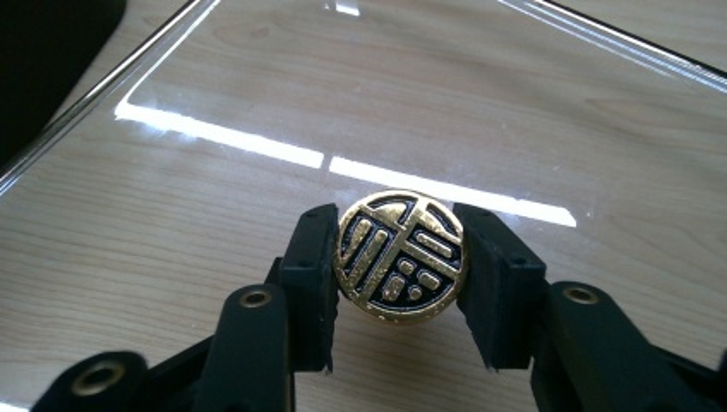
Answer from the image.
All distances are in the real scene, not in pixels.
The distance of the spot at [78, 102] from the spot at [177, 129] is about 0.051 m.
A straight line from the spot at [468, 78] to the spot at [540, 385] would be 0.141 m long.
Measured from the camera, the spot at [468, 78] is 0.173 m away.
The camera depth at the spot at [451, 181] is 0.152 m.
